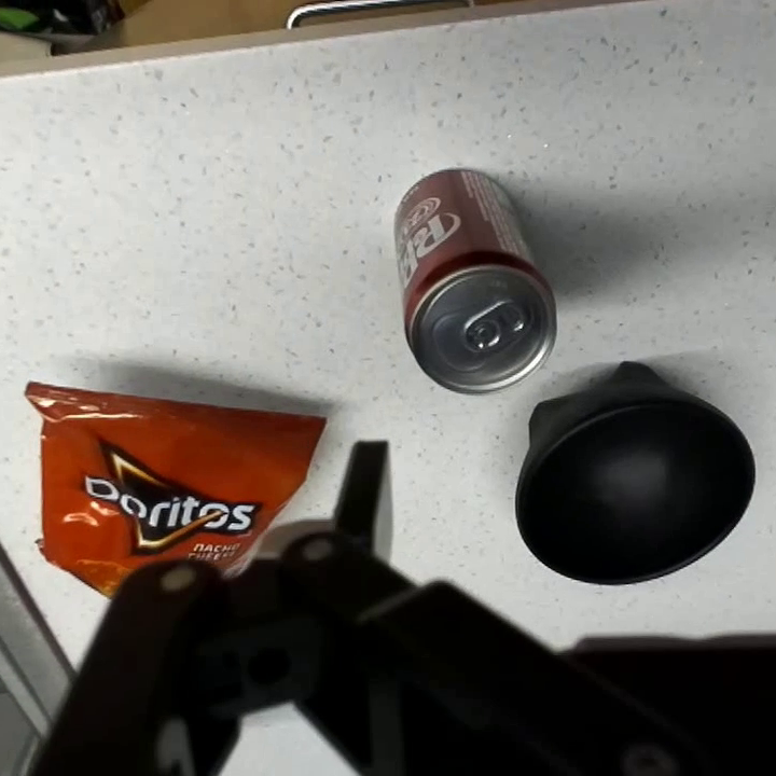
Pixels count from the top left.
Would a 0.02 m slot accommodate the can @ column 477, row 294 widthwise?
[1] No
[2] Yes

[1] No

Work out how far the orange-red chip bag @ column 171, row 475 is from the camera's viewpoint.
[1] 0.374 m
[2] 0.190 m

[1] 0.374 m

